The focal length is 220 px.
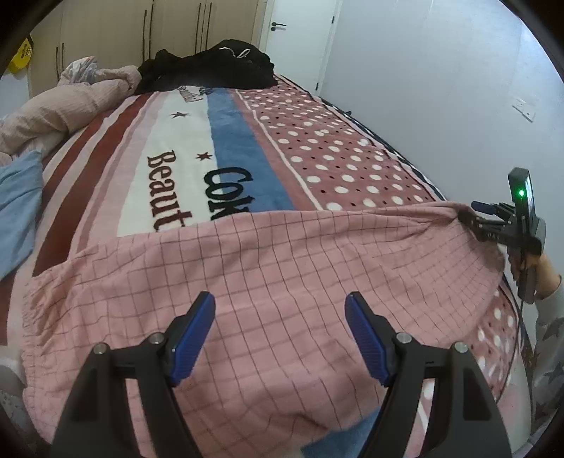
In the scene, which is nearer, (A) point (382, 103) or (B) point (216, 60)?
(B) point (216, 60)

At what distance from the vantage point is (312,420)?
95 millimetres

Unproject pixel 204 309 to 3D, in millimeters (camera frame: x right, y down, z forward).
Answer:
(-37, 35, 97)

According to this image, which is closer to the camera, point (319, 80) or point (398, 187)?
point (398, 187)

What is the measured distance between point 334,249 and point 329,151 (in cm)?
23.8

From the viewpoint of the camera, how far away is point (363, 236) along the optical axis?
0.719ft

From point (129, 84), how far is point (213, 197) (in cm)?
83.3

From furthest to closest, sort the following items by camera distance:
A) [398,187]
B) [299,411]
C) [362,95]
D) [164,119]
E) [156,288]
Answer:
[362,95]
[164,119]
[398,187]
[156,288]
[299,411]

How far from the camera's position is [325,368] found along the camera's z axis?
12.3 centimetres

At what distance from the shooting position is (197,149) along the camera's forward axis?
1.075 ft

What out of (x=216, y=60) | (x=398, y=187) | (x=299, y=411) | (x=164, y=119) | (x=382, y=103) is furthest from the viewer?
(x=382, y=103)

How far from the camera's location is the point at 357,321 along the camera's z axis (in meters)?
0.09

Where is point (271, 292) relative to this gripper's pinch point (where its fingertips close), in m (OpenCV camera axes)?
(-0.007, 0.009, 0.039)

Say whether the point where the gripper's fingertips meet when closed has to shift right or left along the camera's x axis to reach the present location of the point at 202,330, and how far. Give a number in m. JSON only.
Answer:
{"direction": "left", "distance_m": 0.037}

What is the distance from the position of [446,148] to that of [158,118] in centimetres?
172.3

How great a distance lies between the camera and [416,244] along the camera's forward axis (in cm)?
22.6

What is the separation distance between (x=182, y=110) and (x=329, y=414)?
2.073 ft

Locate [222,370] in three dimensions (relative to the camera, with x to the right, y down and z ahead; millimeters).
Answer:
(-41, 95, 129)

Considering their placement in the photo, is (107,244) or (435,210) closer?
(107,244)

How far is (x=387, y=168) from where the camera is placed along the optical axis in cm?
36.5

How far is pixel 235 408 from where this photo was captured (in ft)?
0.32

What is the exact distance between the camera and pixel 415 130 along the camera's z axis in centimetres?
135.4

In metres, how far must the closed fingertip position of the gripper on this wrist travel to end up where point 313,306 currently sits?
0.05

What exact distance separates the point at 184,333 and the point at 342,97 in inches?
104.45

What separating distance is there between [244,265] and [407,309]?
6.11 inches

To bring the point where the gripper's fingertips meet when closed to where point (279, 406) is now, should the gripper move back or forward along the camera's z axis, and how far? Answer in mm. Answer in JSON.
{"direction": "back", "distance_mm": 33}

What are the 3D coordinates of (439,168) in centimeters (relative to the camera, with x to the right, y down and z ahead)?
(120.5, -52.5, 125.2)
